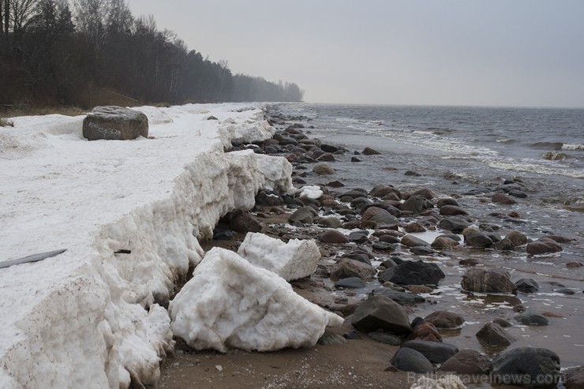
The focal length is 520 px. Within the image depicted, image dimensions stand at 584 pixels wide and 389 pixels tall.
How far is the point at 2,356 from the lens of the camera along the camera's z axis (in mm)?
2365

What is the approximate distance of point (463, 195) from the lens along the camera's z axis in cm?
1367

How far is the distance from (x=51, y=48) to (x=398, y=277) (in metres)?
25.5

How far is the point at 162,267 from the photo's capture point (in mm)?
4840

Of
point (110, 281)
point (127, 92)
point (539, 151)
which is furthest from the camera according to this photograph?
point (127, 92)

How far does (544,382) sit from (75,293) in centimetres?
343

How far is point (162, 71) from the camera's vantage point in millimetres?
61250

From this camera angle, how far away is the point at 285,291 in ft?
13.6

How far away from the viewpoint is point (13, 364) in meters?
2.38

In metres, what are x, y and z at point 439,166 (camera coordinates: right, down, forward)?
(5.52, -1.06, 19.50)

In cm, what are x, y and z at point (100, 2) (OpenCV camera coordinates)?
(-1822, -1826, 4981)

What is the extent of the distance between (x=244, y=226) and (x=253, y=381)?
4.60 metres

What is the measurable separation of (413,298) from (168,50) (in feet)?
204

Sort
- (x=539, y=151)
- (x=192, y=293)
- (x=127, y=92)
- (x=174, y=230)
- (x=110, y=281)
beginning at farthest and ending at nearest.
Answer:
1. (x=127, y=92)
2. (x=539, y=151)
3. (x=174, y=230)
4. (x=192, y=293)
5. (x=110, y=281)

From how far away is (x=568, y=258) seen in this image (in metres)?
7.95

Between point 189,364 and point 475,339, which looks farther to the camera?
point 475,339

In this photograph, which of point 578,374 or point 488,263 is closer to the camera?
point 578,374

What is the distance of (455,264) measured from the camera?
752 centimetres

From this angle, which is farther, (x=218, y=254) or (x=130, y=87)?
(x=130, y=87)

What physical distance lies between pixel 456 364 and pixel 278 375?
1.49 metres

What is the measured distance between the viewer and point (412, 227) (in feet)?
31.2

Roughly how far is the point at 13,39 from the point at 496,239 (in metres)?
24.9

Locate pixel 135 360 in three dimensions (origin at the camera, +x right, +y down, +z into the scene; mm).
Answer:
(-982, 1044, 3279)
